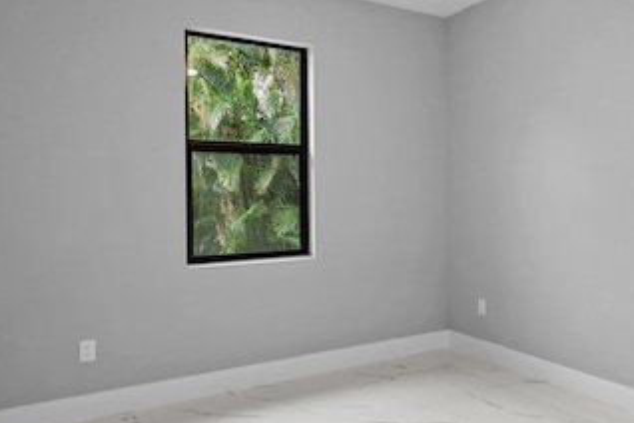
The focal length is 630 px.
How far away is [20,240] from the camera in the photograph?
335 centimetres

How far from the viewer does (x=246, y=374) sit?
3874 millimetres

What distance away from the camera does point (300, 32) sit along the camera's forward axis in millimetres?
4022

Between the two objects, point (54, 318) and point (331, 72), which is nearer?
point (54, 318)

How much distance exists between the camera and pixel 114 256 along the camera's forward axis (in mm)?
3553

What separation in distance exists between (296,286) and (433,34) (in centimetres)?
204

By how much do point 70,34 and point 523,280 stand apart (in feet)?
9.45

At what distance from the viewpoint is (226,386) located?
3.81 m

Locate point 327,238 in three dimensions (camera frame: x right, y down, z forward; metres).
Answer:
(0.09, 0.17, 4.15)

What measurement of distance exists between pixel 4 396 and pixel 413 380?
213 centimetres

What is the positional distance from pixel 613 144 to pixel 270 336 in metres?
2.30

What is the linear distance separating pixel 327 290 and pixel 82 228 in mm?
1484

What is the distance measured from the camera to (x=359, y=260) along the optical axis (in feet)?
14.0

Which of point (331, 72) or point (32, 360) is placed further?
point (331, 72)

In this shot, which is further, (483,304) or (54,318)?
(483,304)

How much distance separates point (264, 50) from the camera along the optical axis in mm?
4055

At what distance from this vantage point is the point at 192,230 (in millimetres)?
3857

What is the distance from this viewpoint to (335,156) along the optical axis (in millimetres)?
4148

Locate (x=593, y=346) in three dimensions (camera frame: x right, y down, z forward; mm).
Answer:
(1543, 755, 3353)

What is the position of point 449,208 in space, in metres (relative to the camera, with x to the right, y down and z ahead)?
(0.98, -0.02, 4.56)

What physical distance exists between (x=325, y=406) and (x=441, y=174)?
1904 mm
